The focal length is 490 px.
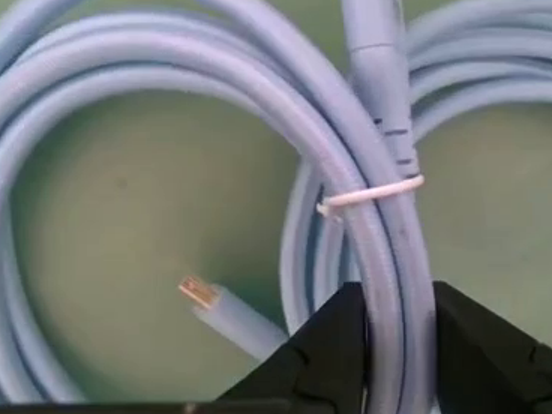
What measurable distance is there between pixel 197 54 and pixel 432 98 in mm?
63

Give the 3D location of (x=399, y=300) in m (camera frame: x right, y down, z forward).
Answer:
(0.023, 0.018, 0.089)

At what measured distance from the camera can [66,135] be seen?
13.5 cm

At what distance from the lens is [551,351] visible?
2.62 inches

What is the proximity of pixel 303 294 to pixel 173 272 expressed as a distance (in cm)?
3.8

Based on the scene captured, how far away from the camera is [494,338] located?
0.072m

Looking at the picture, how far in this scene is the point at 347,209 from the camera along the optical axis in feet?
0.286

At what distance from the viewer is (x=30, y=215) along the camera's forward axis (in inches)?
5.47

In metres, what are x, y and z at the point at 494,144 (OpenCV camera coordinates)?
(0.064, -0.018, 0.134)

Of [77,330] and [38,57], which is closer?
[38,57]

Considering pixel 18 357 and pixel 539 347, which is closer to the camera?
pixel 539 347

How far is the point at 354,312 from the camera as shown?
0.286 feet

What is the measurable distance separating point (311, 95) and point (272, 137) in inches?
1.80

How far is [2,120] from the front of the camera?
0.394 feet

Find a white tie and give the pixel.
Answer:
(371, 195)

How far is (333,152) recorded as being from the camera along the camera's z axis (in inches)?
3.42

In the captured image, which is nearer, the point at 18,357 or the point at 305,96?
the point at 305,96

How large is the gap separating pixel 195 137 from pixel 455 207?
0.076 m
